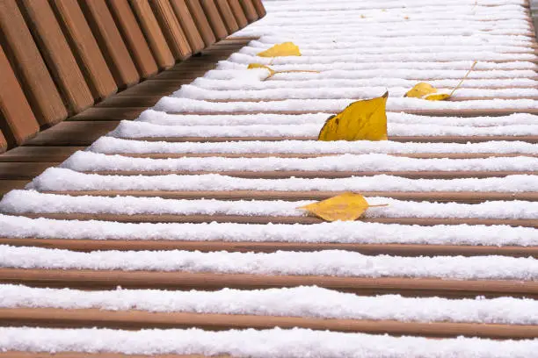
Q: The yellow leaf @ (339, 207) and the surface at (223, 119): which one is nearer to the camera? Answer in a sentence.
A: Between the yellow leaf @ (339, 207) and the surface at (223, 119), the one closer to the camera is the yellow leaf @ (339, 207).
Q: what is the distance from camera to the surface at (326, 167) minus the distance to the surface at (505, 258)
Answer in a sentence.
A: The depth gap between the surface at (505, 258) and the farther surface at (326, 167) is 0.211 meters.
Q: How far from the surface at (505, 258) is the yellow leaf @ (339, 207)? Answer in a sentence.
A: distance from the yellow leaf @ (339, 207) to the surface at (505, 258) is roughly 0.169 meters
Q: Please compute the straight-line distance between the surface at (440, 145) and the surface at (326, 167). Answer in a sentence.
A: The actual distance between the surface at (440, 145) and the surface at (326, 167) is close to 0.134 meters.
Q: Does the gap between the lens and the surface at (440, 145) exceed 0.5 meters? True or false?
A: true
